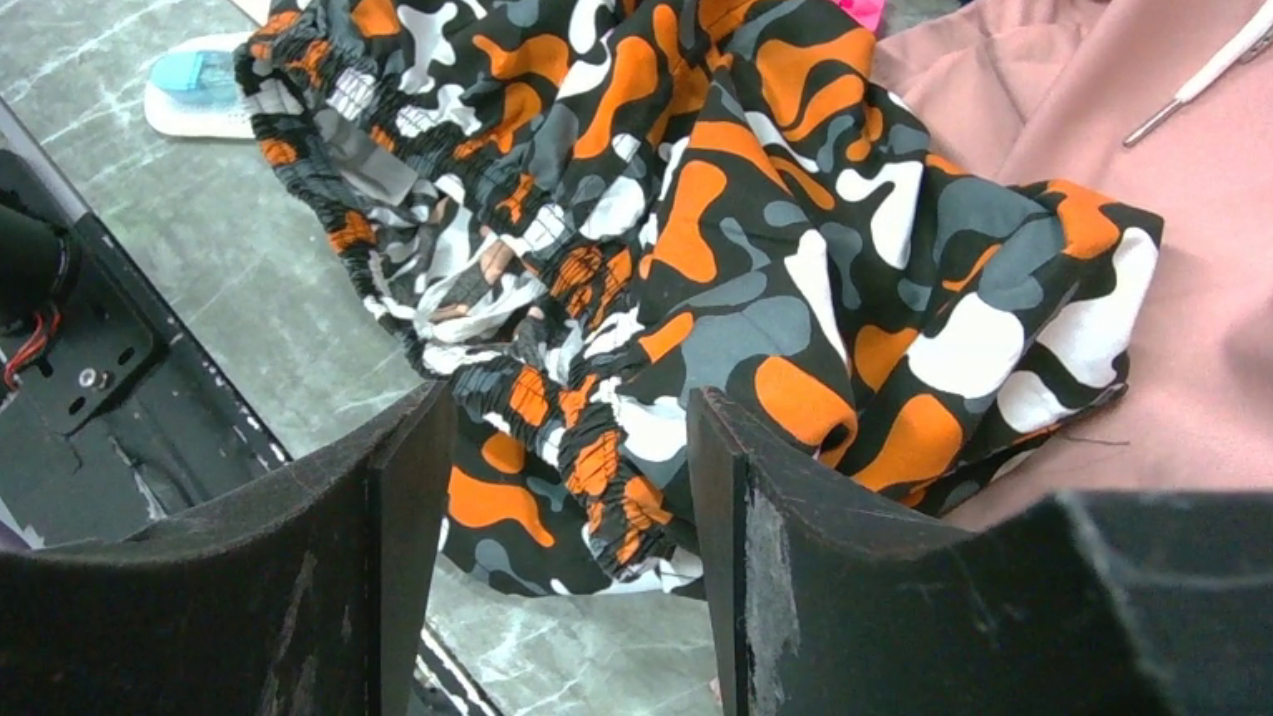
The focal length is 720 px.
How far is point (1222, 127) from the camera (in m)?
0.235
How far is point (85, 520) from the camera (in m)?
0.355
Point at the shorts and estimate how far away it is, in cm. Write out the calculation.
Pixel: (678, 168)
Edges: (339, 257), (1157, 257)
Apparent span = 1157 - 339 = 818 px
Actual span ≈ 29.2 cm
Distance from the camera = focal length * actual span / apparent span = 720 * 29.2 / 818 = 25.7 cm
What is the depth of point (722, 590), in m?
0.104
